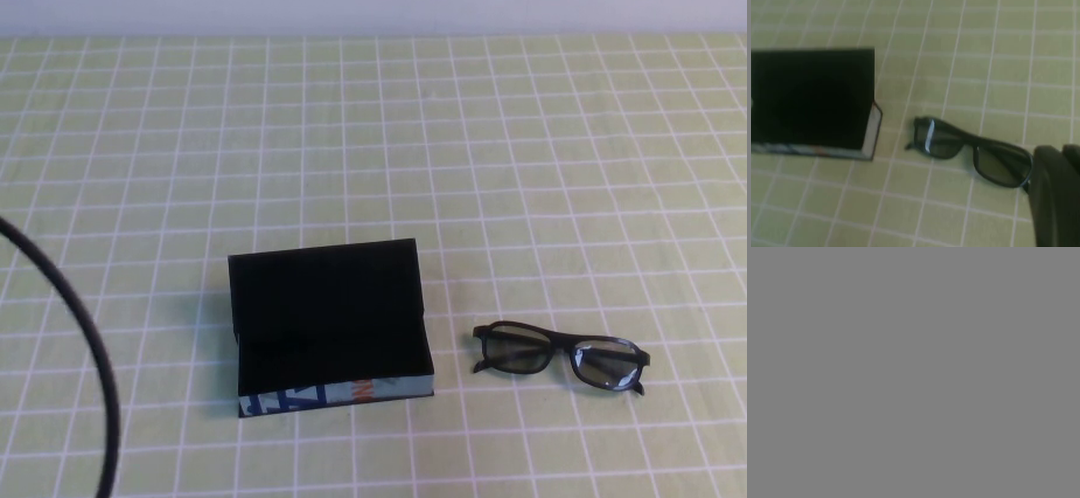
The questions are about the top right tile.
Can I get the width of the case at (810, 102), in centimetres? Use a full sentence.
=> Side to side, the width of the case at (810, 102) is about 16.1 centimeters.
